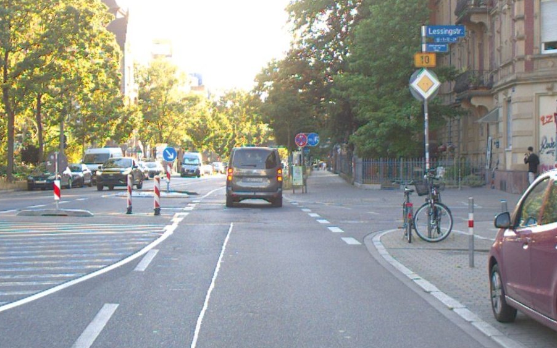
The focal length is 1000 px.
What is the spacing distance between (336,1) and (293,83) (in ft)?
40.1

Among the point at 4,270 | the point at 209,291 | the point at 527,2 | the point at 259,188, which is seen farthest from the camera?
the point at 527,2

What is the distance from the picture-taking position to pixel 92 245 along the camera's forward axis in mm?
17068

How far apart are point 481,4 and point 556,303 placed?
1565 inches

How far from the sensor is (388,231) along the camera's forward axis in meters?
21.0

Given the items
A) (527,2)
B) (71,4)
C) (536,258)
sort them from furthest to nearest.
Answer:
1. (71,4)
2. (527,2)
3. (536,258)

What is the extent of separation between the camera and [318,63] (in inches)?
2263

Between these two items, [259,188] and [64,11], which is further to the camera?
[64,11]

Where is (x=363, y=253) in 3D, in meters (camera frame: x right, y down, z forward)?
(1.37, 1.23, 16.15)

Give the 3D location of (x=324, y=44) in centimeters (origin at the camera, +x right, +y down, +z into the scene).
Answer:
(274, -738, 5934)

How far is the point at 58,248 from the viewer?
16.2 m

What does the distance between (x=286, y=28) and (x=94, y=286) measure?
5600 centimetres

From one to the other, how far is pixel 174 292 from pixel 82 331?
2.73m

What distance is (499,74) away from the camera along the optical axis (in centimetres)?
4308

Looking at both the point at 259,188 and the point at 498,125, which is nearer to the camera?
the point at 259,188

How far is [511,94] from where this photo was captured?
40676 millimetres

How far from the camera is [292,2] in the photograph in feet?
207

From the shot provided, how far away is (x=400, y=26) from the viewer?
49.7 m

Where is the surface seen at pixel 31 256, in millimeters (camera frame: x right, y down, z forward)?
(-3724, 1179, 14980)

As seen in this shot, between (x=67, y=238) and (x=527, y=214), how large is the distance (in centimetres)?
1128

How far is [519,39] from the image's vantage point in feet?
129

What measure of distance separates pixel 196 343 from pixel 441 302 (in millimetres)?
3542

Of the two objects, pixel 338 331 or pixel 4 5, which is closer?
pixel 338 331
